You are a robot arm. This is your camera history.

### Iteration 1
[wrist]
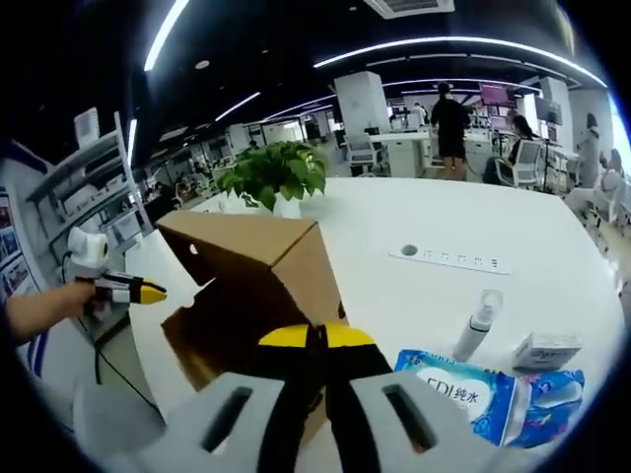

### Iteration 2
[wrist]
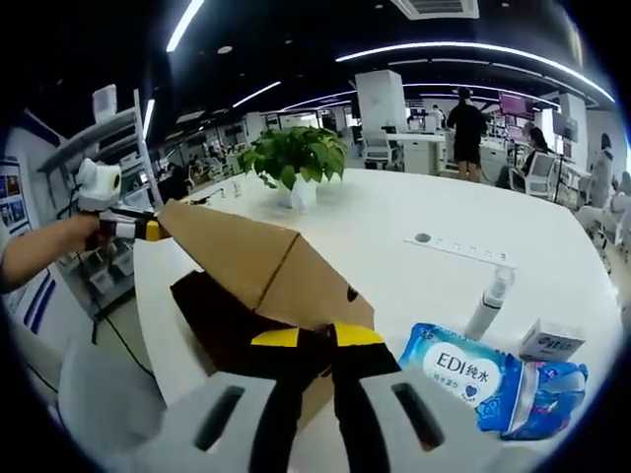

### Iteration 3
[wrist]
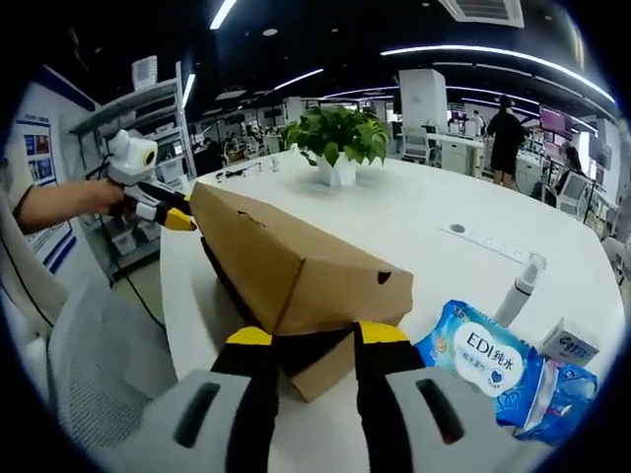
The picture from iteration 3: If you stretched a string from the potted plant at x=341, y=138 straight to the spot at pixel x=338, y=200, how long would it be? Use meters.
approx. 0.20 meters

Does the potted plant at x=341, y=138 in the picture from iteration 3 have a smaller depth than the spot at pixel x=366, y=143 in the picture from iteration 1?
yes

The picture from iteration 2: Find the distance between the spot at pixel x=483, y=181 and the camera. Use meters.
approx. 2.06 meters

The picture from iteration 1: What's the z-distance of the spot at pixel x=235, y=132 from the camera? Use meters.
approx. 5.51 meters

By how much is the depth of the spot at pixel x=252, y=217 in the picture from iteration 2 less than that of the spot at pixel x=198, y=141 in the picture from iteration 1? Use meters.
4.53 meters

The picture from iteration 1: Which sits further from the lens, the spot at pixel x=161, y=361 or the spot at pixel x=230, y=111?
the spot at pixel x=230, y=111

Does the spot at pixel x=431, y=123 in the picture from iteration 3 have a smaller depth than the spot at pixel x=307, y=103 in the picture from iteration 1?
yes

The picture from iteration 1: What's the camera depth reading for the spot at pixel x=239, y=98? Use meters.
approx. 4.37 meters

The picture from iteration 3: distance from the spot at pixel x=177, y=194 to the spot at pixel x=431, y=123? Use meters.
approx. 5.59 meters

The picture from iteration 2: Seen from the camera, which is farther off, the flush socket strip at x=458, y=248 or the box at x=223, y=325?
the flush socket strip

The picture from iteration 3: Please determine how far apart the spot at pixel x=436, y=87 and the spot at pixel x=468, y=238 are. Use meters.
approx. 5.57 meters

